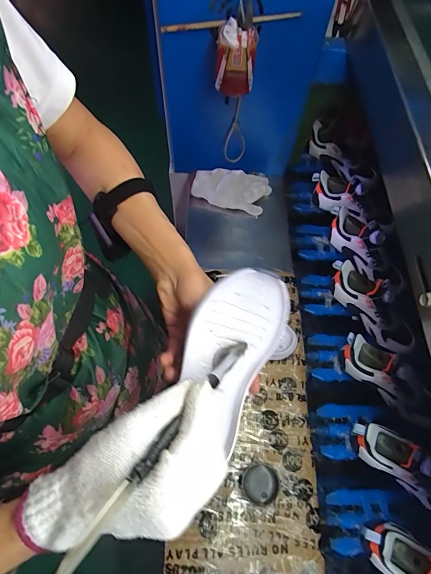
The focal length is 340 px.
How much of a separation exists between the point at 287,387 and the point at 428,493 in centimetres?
26.7

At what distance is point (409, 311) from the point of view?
720 millimetres

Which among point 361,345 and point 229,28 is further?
point 361,345

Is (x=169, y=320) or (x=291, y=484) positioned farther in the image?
(x=291, y=484)

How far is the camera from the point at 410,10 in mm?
526

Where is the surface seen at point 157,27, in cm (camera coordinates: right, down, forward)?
(-10.0, -44.7, 58.5)

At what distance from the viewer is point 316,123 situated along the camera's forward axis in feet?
2.815

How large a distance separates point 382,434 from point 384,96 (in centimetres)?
52.7

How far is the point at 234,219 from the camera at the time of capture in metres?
0.811

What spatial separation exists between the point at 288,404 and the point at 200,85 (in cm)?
64.4

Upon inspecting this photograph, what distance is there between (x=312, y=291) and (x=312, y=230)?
0.164 meters

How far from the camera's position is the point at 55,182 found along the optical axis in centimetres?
26.4

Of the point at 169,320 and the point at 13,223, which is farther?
the point at 169,320

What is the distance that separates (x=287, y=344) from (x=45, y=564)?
1323mm

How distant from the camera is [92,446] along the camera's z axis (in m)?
0.245

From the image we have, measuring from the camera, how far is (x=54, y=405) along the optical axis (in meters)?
0.360

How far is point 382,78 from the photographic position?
0.499 meters

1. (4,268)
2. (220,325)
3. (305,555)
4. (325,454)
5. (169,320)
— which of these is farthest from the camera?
(325,454)

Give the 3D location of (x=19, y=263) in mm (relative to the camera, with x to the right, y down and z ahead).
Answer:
(-128, -15, 221)

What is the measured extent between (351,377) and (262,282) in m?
0.435

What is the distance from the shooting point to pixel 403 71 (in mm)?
448

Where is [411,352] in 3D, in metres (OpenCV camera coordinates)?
(0.388, 0.129, 0.673)

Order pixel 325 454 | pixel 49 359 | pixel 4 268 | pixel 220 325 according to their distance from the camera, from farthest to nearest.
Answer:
1. pixel 325 454
2. pixel 220 325
3. pixel 49 359
4. pixel 4 268
